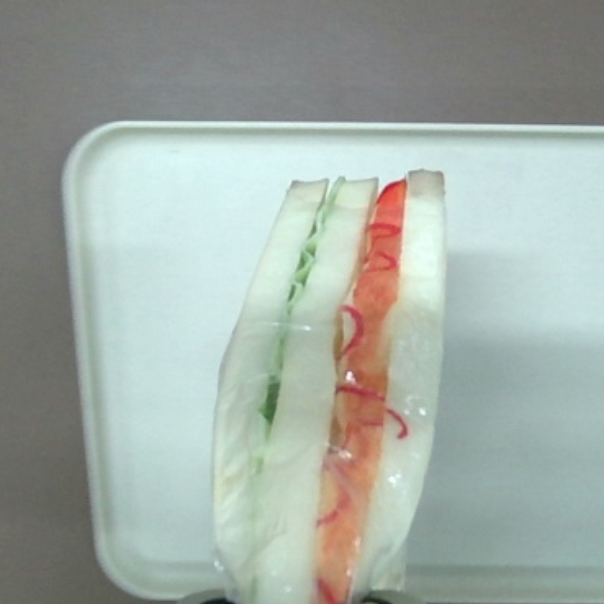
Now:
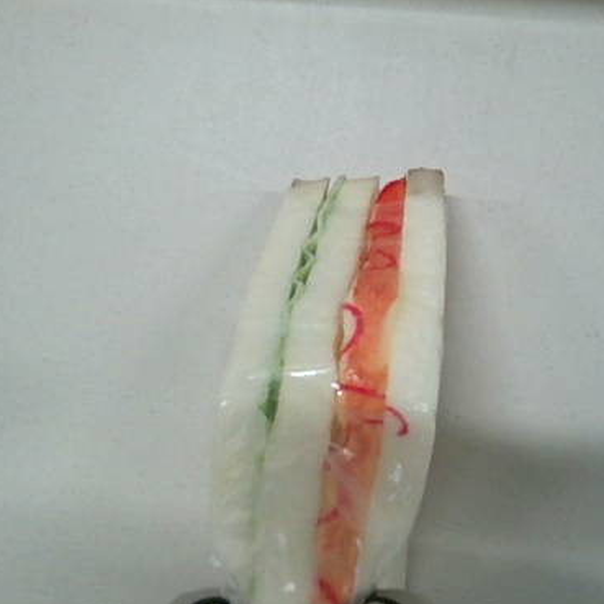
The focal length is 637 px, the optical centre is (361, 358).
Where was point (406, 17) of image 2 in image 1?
[452, 149]
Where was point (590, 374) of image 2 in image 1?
[574, 355]
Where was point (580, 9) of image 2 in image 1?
[558, 138]
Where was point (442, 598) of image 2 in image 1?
[496, 493]
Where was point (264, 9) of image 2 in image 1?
[361, 149]
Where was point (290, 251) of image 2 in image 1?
moved
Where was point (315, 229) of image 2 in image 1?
moved
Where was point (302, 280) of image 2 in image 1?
moved
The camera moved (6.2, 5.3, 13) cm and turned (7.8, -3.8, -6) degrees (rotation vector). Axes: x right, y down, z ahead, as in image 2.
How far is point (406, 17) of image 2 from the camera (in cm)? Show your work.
In image 1: (452, 149)
Lens distortion: small
With the camera's turn undone = (452, 149) rotated by (-7.8, 3.8, 6) degrees = (508, 252)
Shift in y = 252 - 17 = 235 px
Pixels from centre = 252 - 358 = -106 px
Depth = (focal length · move down - pixels from centre · move ahead) / shift = (637 · 5.3 - (-106) · 13) / 235 = (3376.1 - (-1378)) / 235 = 4754.1 / 235 = 20.2 cm
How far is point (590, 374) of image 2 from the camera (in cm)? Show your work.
In image 1: (574, 355)
Lens distortion: small
With the camera's turn undone = (574, 355) rotated by (-7.8, 3.8, 6) degrees = (619, 469)
Shift in y = 469 - 374 = 95 px
Pixels from centre = 469 - 358 = 111 px
Depth = (focal length · move down - pixels from centre · move ahead) / shift = (637 · 5.3 - 111 · 13) / 95 = (3376.1 - 1443) / 95 = 1933.1 / 95 = 20.3 cm
